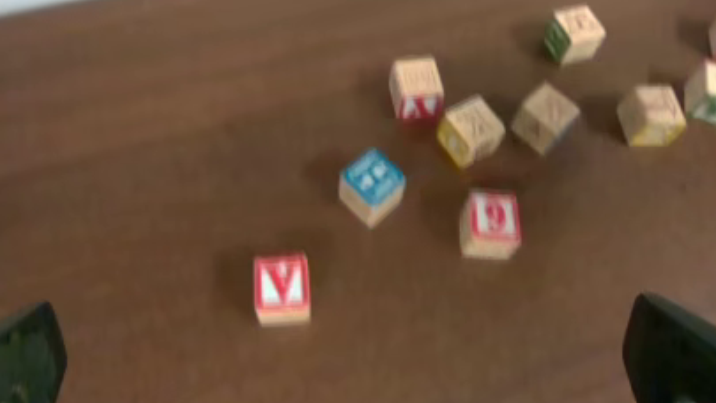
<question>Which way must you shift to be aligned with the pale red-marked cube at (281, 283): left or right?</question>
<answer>From the hand's current position, the pale red-marked cube at (281, 283) is to the left.</answer>
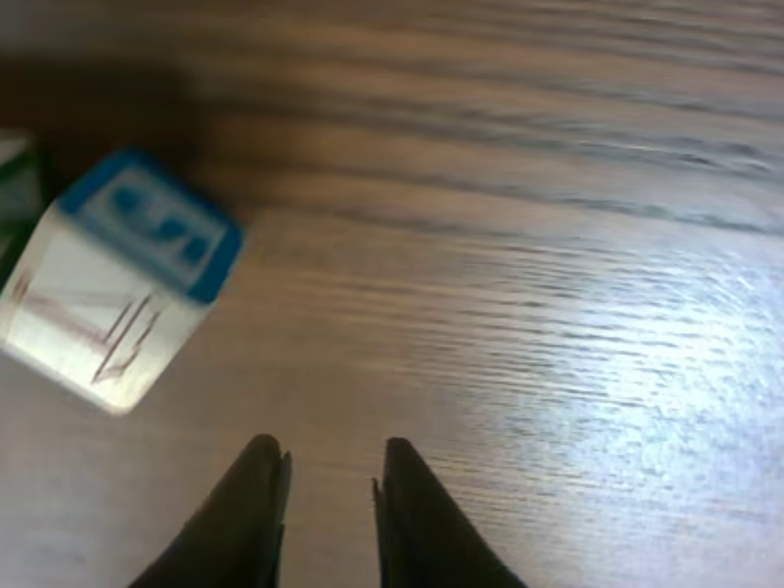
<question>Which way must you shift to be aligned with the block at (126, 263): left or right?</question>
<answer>From the hand's current position, the block at (126, 263) is to the left.</answer>
